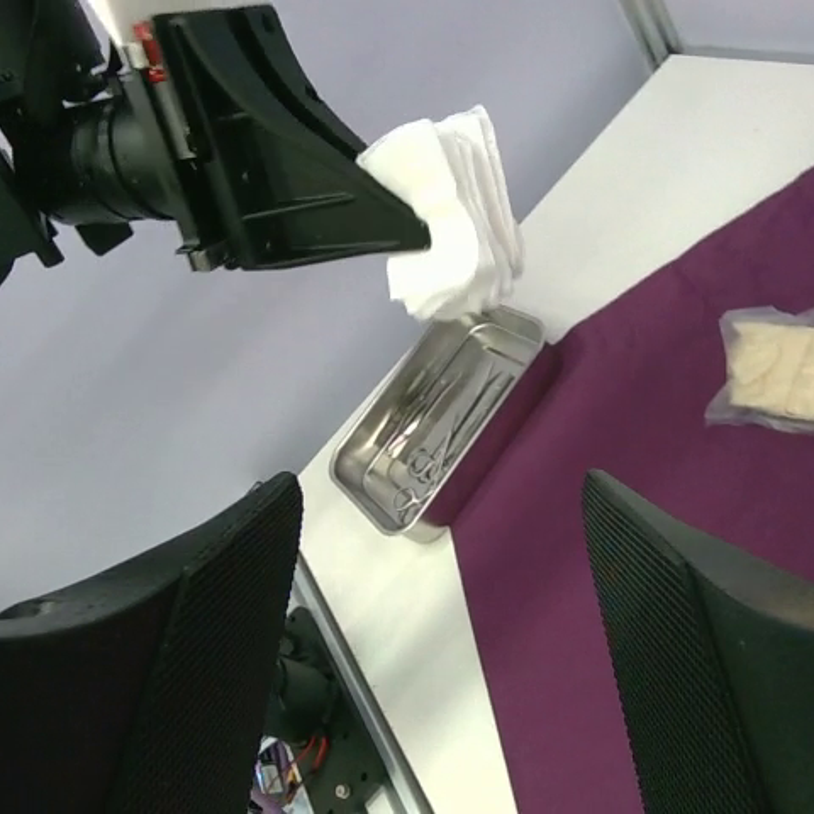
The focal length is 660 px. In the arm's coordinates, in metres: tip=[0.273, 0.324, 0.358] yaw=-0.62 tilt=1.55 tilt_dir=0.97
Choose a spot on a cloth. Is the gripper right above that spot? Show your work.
Cloth: pixel (445, 168)
Going straight down, the gripper lands at: (788, 750)
Gap right in the image ≈ 0.000 m
Gap up in the image ≈ 0.134 m
Image right, in the arm's axes = (cos(yaw), sin(yaw)) = (cos(-0.62), sin(-0.62)) = (0.814, -0.581)
Image up, in the arm's axes = (-sin(yaw), cos(yaw)) = (0.581, 0.814)
Move = gap right × image right + gap up × image up = 0.000 × (0.814, -0.581) + 0.134 × (0.581, 0.814) = (0.078, 0.109) m
Target = tip + move = (0.273, 0.324) + (0.078, 0.109) = (0.351, 0.433) m
Distance to move = √(0.078² + 0.109²) = 0.134 m
Lined up (within 0.02 m)? 0.134 ≥ 0.02, so no
